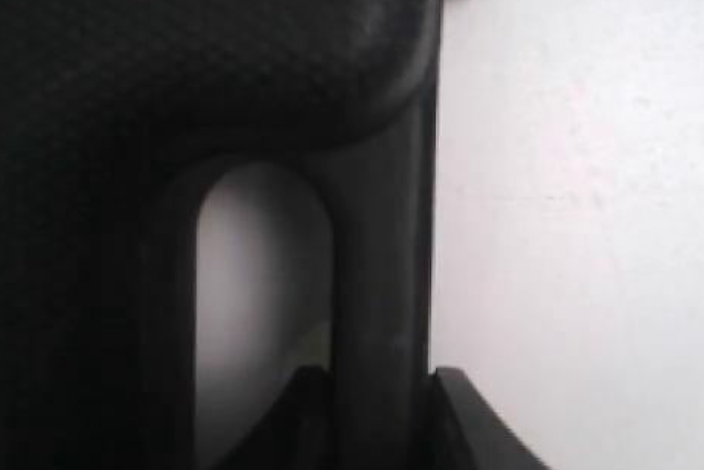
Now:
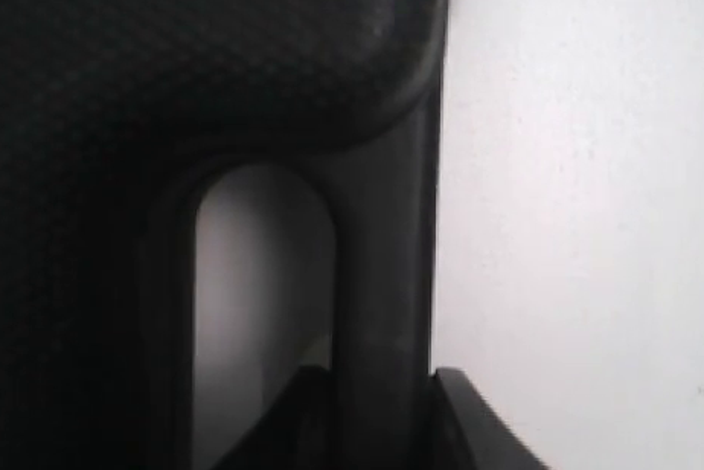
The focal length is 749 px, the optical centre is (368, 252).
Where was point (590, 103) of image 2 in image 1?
out of view
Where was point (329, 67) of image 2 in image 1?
moved
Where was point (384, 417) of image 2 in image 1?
on the gripper
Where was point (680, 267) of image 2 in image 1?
out of view
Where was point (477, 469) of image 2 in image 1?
on the gripper
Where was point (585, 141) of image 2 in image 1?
out of view
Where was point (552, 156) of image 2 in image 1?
out of view
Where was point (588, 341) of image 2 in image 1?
out of view
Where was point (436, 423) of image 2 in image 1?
on the gripper
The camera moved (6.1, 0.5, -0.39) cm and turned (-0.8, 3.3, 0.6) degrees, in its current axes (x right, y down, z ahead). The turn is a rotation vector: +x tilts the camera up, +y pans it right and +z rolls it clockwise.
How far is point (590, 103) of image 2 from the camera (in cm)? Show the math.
Match in image 1: out of view, so can't triangulate
Estimated depth ≈ 14.6 cm
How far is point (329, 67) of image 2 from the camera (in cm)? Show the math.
Match in image 1: it moved, so can't triangulate
Estimated depth ≈ 8.4 cm
